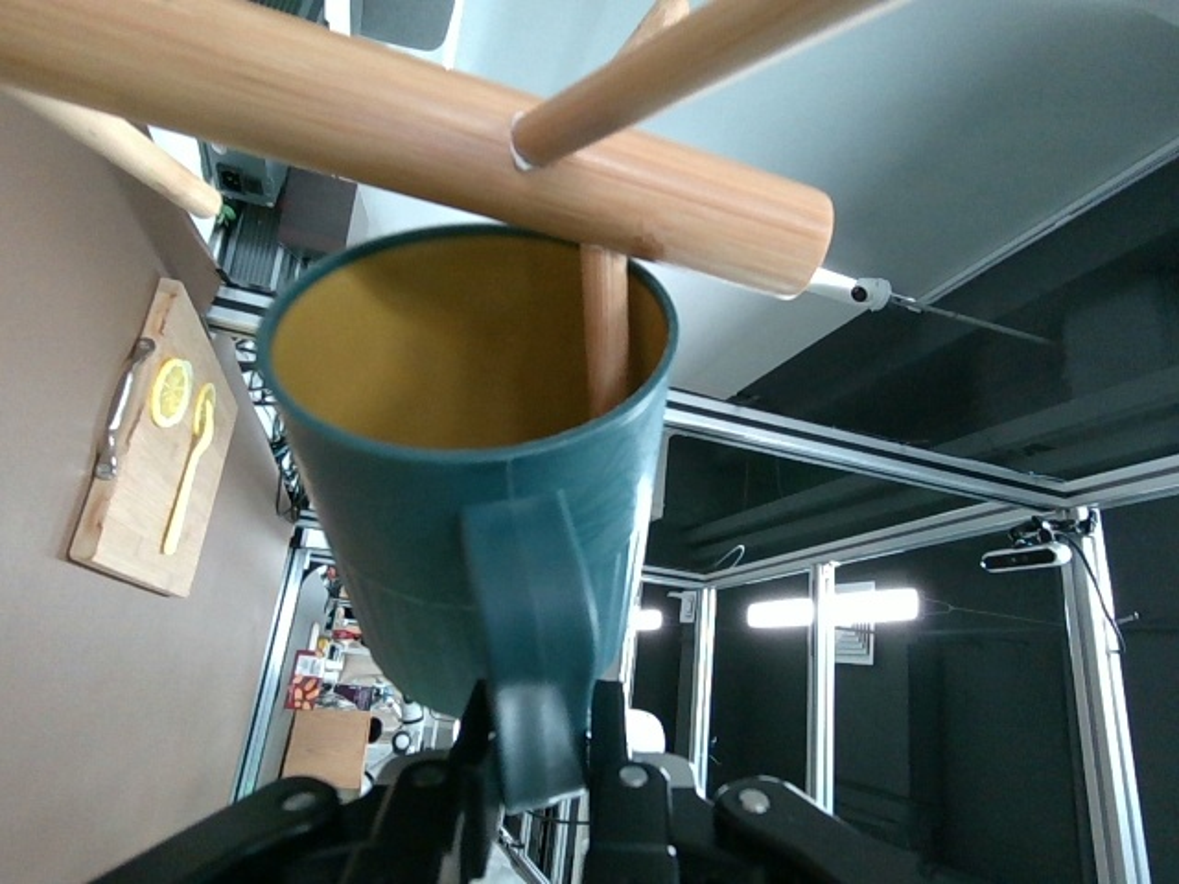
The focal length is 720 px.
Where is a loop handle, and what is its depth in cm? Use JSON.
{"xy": [531, 608], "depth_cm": 10.7}
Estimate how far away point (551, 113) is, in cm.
12.1
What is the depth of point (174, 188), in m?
0.186
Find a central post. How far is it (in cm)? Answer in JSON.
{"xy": [406, 131], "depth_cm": 12.5}
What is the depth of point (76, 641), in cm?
56.1
